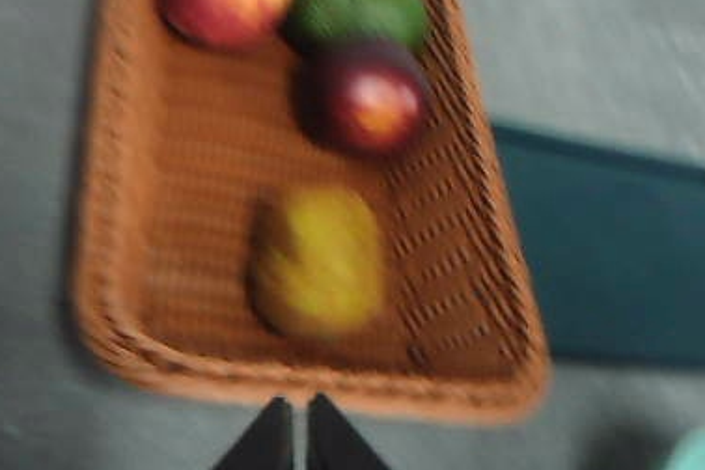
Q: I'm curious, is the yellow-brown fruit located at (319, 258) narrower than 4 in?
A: yes
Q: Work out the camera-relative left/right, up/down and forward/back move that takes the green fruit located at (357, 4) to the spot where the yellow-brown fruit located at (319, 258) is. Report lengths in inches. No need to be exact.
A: left: 1 in, down: 5 in, back: 4 in
